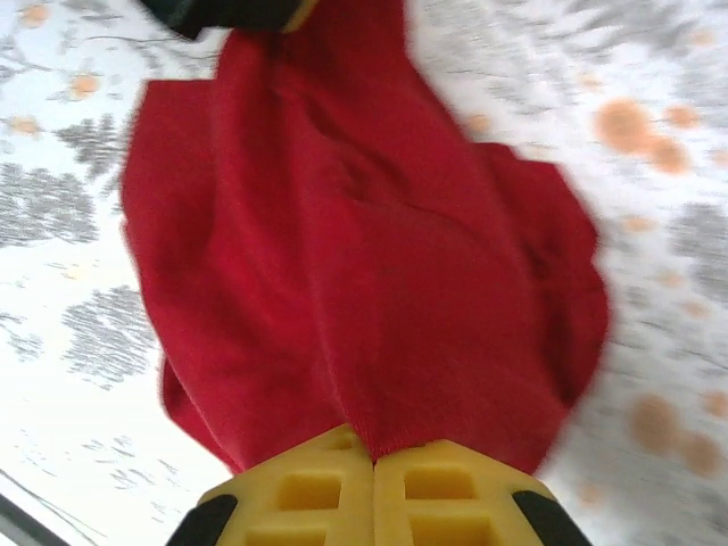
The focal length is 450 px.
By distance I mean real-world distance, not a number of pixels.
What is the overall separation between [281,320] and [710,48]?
0.419m

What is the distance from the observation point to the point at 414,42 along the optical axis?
32.4 cm

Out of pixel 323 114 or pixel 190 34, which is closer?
pixel 190 34

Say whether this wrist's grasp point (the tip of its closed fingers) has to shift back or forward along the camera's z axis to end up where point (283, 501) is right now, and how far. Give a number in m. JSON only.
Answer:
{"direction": "back", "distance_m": 0.024}

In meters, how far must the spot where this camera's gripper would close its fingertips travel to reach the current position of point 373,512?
0.033

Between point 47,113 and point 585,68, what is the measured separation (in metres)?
0.382

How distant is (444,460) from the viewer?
7.2cm

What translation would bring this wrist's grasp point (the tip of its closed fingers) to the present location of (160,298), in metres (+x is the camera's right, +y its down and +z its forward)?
(-0.108, -0.022, 0.135)

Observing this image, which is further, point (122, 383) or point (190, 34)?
point (122, 383)

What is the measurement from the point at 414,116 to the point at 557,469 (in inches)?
9.41

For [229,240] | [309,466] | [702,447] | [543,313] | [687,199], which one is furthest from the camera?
[687,199]

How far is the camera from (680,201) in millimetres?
337

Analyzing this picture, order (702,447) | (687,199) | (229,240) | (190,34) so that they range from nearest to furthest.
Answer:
(190,34)
(229,240)
(702,447)
(687,199)

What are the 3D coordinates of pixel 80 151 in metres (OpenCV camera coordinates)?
(-0.178, -0.075, 0.273)

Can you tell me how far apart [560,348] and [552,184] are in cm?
11.2

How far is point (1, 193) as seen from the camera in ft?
0.857

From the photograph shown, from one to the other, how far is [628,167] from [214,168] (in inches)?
11.73

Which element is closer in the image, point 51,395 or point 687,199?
point 51,395

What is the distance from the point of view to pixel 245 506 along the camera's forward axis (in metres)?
0.061

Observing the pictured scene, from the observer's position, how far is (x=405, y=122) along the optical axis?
0.255 meters

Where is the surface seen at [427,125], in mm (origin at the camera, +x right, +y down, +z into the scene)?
(34, -85, 255)

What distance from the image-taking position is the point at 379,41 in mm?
268

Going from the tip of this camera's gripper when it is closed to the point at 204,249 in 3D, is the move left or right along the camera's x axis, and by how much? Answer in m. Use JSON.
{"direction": "left", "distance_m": 0.089}

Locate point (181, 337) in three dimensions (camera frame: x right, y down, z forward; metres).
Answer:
(-0.093, 0.032, 0.221)

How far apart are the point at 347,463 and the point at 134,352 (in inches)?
8.97

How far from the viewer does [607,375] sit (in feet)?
0.989

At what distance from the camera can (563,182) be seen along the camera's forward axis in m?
0.310
